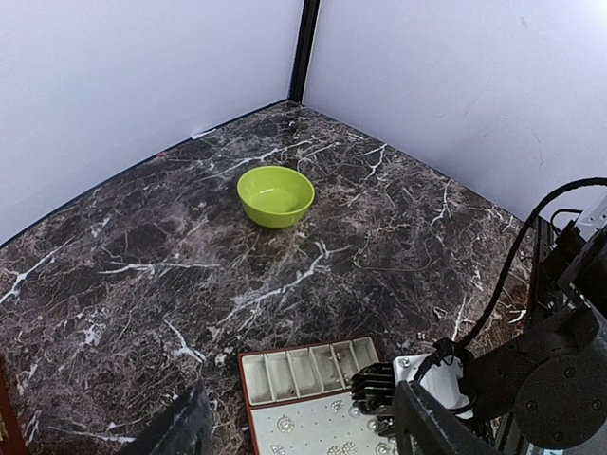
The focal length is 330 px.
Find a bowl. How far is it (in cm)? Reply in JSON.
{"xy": [277, 194], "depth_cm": 52.0}
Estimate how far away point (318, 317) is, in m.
0.392
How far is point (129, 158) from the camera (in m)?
0.562
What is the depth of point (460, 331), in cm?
39.8
